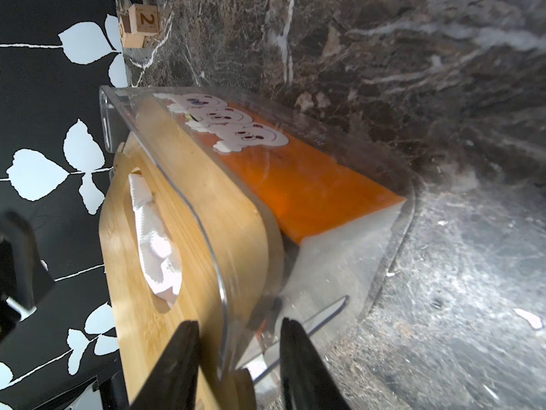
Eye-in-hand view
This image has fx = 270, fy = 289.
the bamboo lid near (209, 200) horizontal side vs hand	Left
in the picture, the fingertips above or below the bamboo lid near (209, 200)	Below
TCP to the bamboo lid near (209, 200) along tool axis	0.022 meters
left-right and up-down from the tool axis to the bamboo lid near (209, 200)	Left: 0.011 meters / up: 0.036 meters
